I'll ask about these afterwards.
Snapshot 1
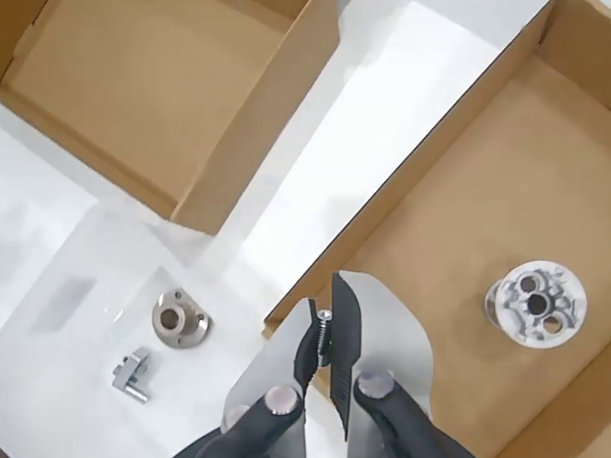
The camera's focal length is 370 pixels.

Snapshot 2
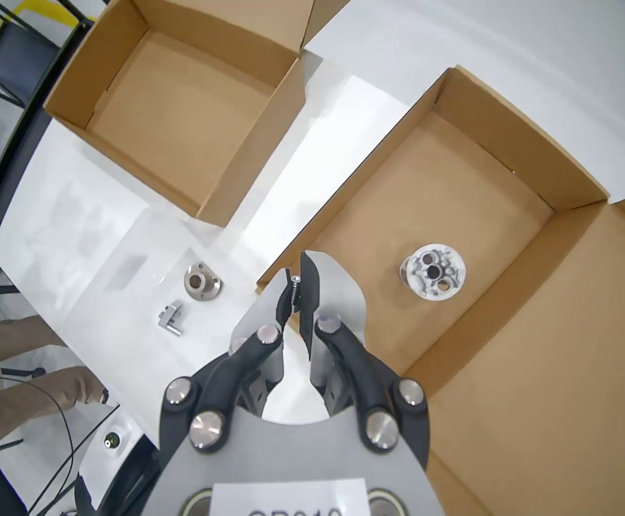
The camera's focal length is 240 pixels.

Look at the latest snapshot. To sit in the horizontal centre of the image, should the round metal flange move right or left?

right

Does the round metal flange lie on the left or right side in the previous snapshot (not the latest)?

left

